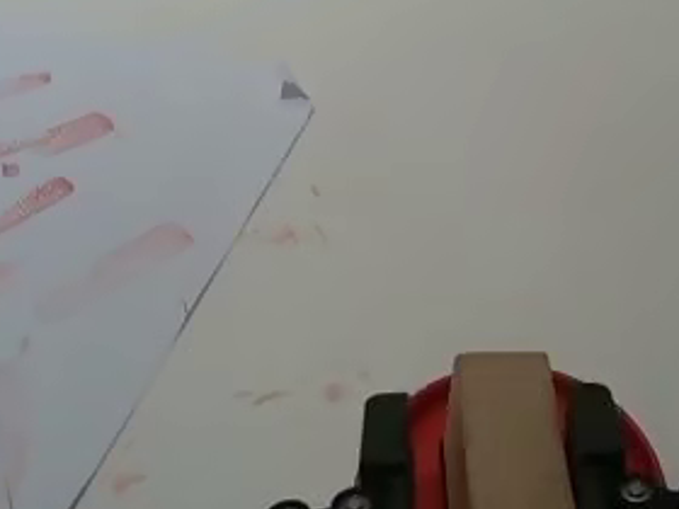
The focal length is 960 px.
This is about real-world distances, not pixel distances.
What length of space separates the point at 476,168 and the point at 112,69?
0.125 metres

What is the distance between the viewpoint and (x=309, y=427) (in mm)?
229

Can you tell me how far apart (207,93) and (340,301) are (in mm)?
94

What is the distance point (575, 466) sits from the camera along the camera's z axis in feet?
0.501

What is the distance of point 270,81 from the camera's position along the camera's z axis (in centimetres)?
30.6

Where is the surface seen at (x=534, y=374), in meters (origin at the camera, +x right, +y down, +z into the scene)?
(0.034, 0.021, 0.163)

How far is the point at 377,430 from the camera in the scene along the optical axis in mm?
163

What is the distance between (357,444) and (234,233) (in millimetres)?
74

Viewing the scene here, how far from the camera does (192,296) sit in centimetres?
25.8

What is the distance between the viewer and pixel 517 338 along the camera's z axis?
23.8 centimetres

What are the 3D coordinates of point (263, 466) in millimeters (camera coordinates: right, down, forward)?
(-16, 48, 224)

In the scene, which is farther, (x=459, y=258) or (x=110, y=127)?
(x=110, y=127)

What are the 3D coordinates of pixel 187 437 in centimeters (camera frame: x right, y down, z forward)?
(-3.4, 4.2, 23.2)

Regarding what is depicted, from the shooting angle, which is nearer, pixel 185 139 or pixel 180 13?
pixel 185 139

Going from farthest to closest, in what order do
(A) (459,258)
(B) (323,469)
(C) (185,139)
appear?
(C) (185,139)
(A) (459,258)
(B) (323,469)

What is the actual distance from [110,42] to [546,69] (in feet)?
0.477

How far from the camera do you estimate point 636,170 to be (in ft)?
0.877

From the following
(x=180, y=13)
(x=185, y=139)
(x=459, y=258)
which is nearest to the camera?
(x=459, y=258)

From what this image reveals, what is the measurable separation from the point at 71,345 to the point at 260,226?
0.057m

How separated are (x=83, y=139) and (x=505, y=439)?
18.7 centimetres

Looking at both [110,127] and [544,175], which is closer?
[544,175]

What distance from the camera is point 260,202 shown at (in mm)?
276

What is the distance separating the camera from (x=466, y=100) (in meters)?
0.292
